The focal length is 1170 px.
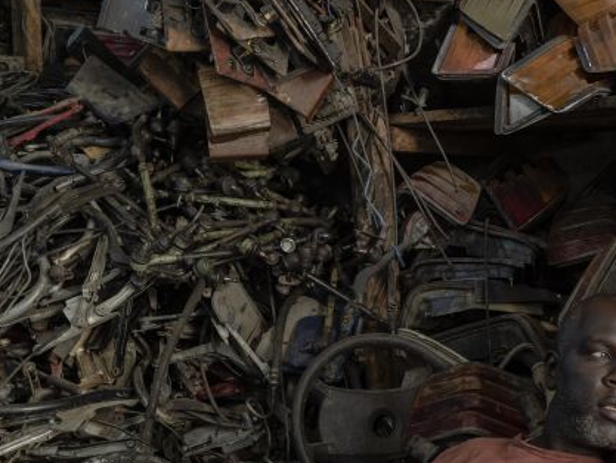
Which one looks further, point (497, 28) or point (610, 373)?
point (497, 28)

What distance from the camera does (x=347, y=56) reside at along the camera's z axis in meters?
4.34

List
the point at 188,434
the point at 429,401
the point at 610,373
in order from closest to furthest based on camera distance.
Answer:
the point at 610,373, the point at 429,401, the point at 188,434

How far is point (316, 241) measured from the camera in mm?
4565

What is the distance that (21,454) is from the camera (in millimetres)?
4069

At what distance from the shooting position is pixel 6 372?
14.5ft

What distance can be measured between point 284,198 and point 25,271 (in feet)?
3.34

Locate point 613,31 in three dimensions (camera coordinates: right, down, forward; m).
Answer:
(1.04, -0.68, 3.93)

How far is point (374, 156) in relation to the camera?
14.6 feet

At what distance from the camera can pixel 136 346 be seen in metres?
4.58

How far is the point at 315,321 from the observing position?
15.0 feet

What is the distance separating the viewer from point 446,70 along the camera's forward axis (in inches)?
170

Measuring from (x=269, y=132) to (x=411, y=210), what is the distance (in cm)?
65

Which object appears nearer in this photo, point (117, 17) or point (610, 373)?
point (610, 373)

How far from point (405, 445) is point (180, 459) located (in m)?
0.89

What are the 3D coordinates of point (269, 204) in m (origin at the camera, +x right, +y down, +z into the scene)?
(-0.15, -0.10, 4.66)

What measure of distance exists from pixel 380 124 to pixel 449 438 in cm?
140

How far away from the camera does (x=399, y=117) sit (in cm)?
454

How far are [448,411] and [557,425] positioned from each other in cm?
78

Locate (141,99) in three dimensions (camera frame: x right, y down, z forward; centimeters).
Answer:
(-69, -54, 497)

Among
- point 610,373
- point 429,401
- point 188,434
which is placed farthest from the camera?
point 188,434

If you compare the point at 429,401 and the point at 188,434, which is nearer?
the point at 429,401

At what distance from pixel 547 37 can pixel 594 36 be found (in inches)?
14.6
